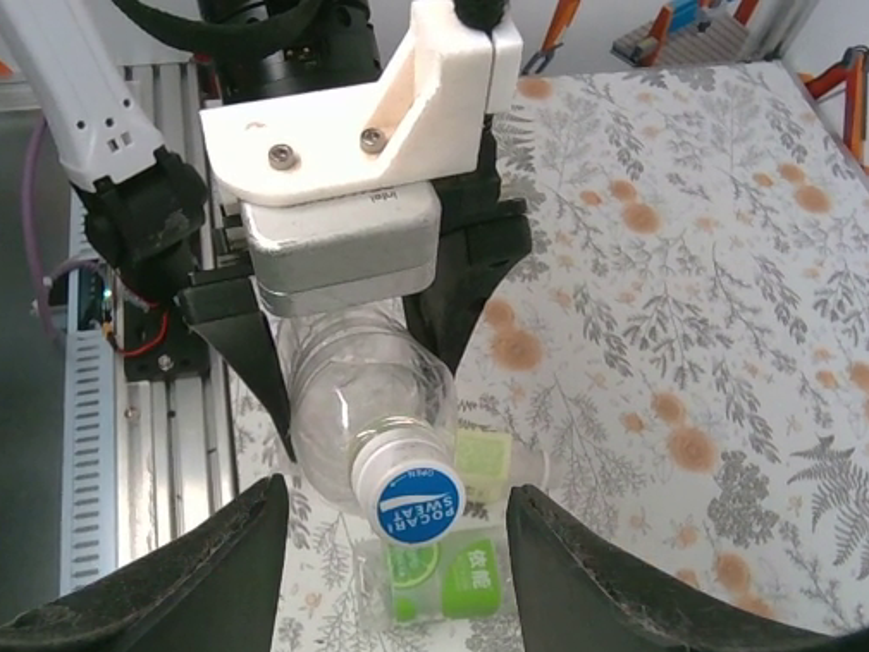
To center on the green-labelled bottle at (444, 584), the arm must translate right.
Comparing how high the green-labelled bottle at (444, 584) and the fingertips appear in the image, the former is lower.
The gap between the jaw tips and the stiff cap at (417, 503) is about 4 cm.
